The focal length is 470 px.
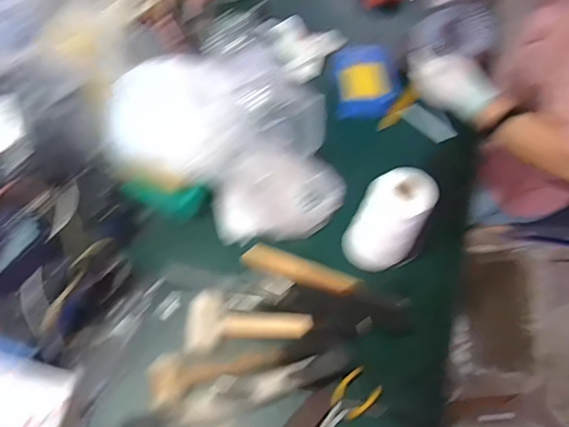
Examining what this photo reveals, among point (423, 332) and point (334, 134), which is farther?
point (334, 134)

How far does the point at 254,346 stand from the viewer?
2.254 ft

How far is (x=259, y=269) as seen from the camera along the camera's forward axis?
29.57 inches

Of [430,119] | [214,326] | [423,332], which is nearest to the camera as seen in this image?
[214,326]

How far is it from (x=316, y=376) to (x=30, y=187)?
1.561 feet

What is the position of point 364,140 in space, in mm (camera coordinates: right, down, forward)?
(173, -157, 1011)

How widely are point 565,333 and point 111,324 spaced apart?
164.4cm

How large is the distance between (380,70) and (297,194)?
0.336 m

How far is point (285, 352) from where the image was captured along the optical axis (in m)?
0.695

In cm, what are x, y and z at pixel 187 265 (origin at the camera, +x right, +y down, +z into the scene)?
(-16.3, 8.7, 77.7)

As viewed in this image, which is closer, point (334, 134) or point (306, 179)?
point (306, 179)

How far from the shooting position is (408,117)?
95.4cm

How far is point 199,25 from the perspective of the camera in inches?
41.40

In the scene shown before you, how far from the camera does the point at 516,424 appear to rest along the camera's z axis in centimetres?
140.3

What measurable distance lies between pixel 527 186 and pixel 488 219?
0.414 ft

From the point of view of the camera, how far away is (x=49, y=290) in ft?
2.012

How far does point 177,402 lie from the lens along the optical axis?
629 mm

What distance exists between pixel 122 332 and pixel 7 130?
1.085ft

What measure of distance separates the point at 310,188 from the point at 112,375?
1.405ft

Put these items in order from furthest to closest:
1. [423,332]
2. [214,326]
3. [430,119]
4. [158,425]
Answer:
[430,119]
[423,332]
[214,326]
[158,425]

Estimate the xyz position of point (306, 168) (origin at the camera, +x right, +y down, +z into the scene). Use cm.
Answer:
(3.8, -7.7, 79.7)

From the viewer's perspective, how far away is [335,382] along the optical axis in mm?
664

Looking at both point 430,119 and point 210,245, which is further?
point 430,119
